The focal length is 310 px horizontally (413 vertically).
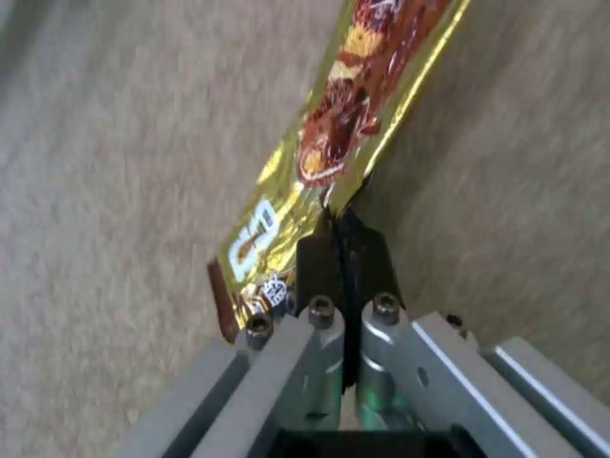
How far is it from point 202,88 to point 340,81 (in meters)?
0.125

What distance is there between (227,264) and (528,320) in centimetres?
13.7

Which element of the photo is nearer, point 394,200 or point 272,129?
point 394,200

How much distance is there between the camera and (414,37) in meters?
0.126

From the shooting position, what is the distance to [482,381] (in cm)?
6.5

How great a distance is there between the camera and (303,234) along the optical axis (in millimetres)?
146

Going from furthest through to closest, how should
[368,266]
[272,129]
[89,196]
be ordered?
[89,196] → [272,129] → [368,266]

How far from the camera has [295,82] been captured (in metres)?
0.189

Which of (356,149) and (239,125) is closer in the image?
(356,149)

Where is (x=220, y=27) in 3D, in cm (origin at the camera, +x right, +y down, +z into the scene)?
(-6.3, -11.1, 22.7)

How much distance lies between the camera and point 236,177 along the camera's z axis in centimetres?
19.6

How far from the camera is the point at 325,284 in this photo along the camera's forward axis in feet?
0.343

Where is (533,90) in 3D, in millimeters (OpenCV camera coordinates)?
(97, -44, 133)

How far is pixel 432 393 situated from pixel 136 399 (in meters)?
0.193

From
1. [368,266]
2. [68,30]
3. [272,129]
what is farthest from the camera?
[68,30]

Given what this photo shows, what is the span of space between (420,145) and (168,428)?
13.5 centimetres

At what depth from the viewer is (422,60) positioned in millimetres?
123

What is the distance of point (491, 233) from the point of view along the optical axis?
0.131m

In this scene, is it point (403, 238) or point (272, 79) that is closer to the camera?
point (403, 238)

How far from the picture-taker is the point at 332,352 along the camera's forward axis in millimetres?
88

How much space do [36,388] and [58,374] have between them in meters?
0.026

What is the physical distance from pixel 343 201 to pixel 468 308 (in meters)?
0.062

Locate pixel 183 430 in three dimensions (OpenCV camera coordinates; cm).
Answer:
(-2.4, 3.0, 6.2)
